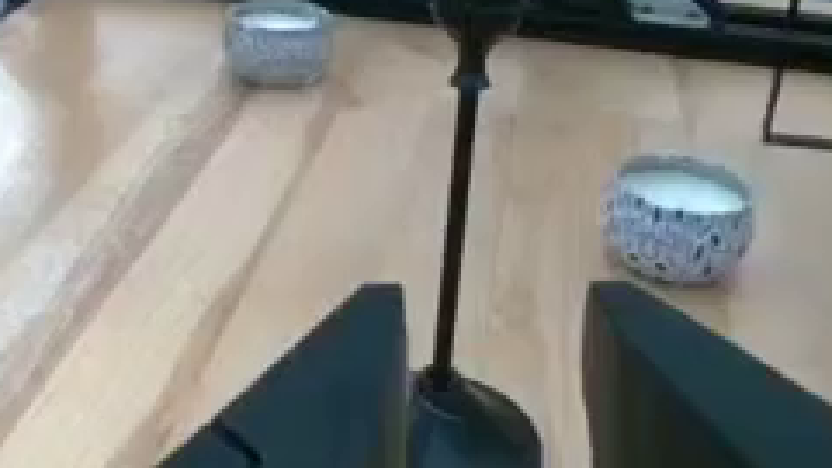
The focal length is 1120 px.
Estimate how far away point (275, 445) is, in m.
0.07
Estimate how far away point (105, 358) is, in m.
0.38
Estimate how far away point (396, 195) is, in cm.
51.5
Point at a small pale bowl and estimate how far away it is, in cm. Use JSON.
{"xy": [275, 26], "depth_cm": 62.0}
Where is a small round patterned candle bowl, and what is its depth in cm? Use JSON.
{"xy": [674, 202], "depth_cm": 45.1}
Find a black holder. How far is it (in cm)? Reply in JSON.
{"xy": [473, 438], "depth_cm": 34.5}
